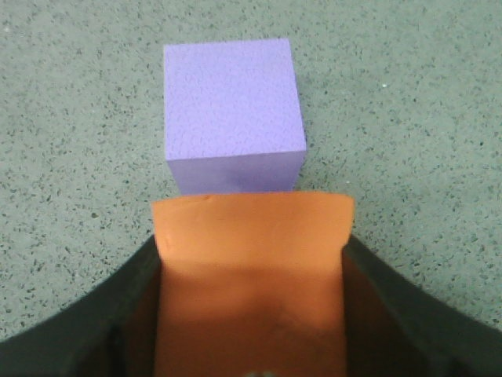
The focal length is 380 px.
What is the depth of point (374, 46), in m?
0.260
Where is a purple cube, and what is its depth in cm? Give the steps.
Location: (236, 137)
Endpoints: (166, 121), (300, 113)
Apparent span = sqrt((300 - 166)^2 + (121 - 113)^2) = 134 px
Real span ≈ 5.9 cm
Distance = focal length * real span / apparent span = 380 * 5.9 / 134 = 16.7 cm
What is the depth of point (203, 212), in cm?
10.2
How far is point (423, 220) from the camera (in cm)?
21.3
